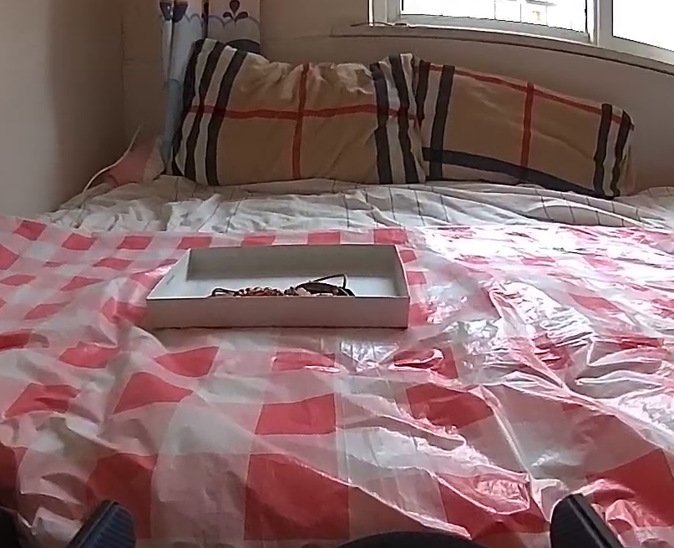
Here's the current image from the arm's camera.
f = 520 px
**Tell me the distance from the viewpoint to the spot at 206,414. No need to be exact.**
13 inches

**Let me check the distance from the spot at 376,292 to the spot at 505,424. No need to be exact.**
12 inches

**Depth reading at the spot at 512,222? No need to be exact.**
38 inches

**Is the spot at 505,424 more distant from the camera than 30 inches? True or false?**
False

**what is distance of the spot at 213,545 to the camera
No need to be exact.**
9 inches

